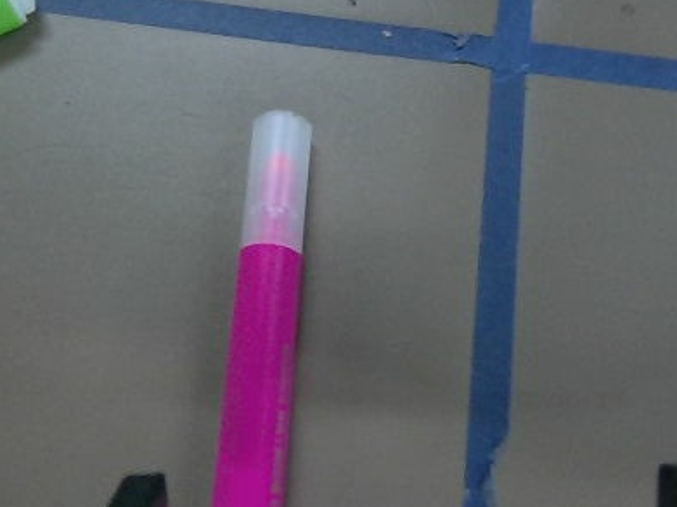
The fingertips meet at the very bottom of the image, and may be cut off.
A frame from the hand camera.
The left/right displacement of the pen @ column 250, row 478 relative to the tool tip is 3.4 centimetres to the left.
